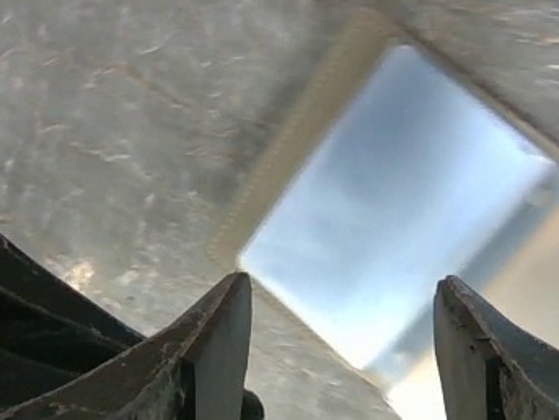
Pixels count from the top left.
The real-world distance between the spot at column 248, row 235 and the spot at column 43, row 297 is approximately 12 cm.
Of the spot at column 248, row 235 and the spot at column 2, row 310, the lower depth value goes to the spot at column 2, row 310.
The scene depth at the spot at column 315, row 223 is 23 cm.
The spot at column 354, row 386 sits 23 cm from the camera.
Looking through the camera, the spot at column 43, row 297 is about 14 cm away.
From the lens, the spot at column 139, row 298 is about 27 cm away.
The spot at column 145, row 142 lies at roughly 26 cm from the camera.
distance from the spot at column 139, row 298 to the spot at column 2, row 310 is roughly 15 cm
